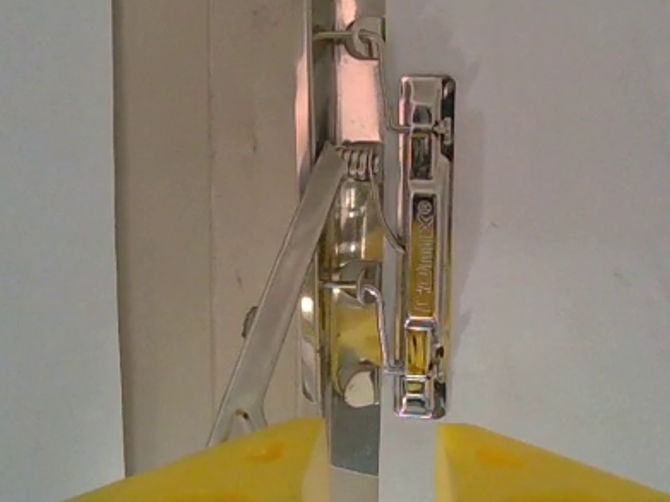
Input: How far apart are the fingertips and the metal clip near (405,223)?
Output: 4.9 cm
